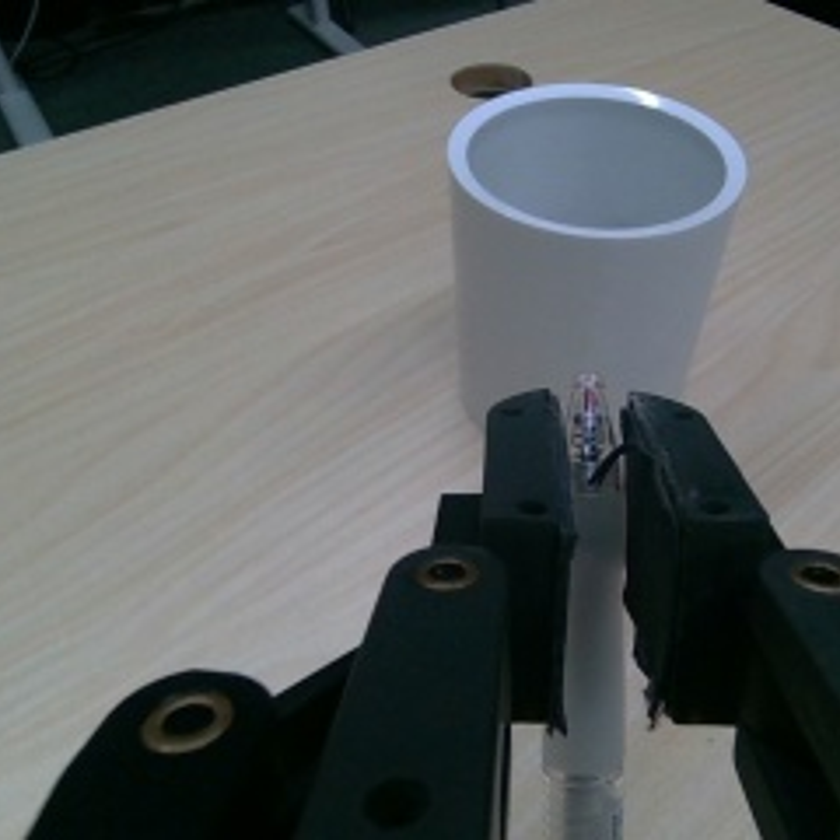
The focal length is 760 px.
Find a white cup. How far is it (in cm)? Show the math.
Position in the image: (600, 173)
Edges: (593, 87), (607, 384)
Apparent size = √((607 − 593)² + (384 − 87)²) = 297 px
Physical size ≈ 9.8 cm
Depth = focal length × physical size / apparent size = 760 × 9.8 / 297 = 25.1 cm
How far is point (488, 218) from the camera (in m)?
0.207
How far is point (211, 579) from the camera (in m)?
0.229
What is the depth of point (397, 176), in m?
0.386
